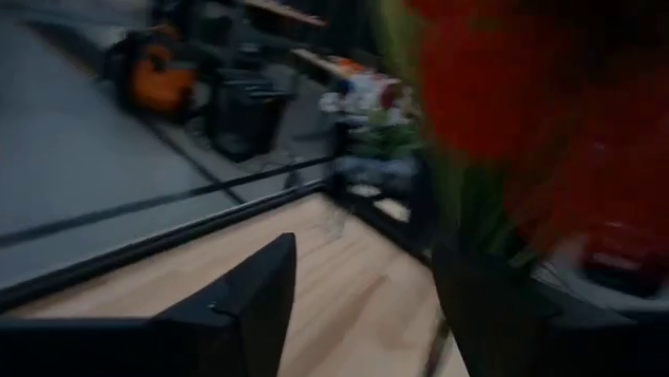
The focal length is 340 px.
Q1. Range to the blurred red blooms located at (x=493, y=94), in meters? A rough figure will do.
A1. Roughly 0.07 m

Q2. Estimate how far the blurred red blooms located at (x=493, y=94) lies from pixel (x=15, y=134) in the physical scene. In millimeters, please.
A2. Roughly 2648 mm

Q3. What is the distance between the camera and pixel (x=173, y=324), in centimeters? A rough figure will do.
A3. Roughly 4 cm

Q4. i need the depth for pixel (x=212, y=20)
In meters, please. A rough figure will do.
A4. Roughly 3.57 m

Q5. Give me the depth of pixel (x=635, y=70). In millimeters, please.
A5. Roughly 61 mm

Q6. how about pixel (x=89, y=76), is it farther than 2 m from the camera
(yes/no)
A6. Yes

